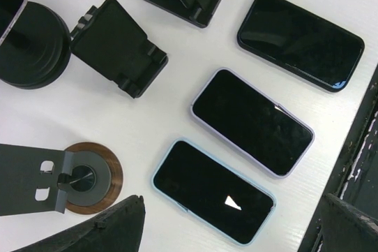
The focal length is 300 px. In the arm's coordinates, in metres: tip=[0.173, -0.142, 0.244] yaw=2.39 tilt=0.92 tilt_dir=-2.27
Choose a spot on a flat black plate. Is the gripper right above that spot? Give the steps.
Flat black plate: pixel (0, 178)
Spot straight below the gripper: (246, 183)
Offset right in the picture: about -0.218 m
Offset up in the picture: about 0.010 m
Picture right, in the arm's axes = (cos(yaw), sin(yaw)) = (cos(2.39), sin(2.39)) = (-0.731, 0.683)
Picture up, in the arm's axes = (-sin(yaw), cos(yaw)) = (-0.683, -0.731)
Move = offset right * picture right + offset up * picture up = -0.218 * (-0.731, 0.683) + 0.010 * (-0.683, -0.731) = (0.153, -0.156) m
New position = tip + move = (0.173, -0.142) + (0.153, -0.156) = (0.326, -0.298) m
Distance to move = sqrt(0.153^2 + (-0.156)^2) = 0.219 m
Lined up (within 0.02 m)? 0.219 >= 0.02, so no
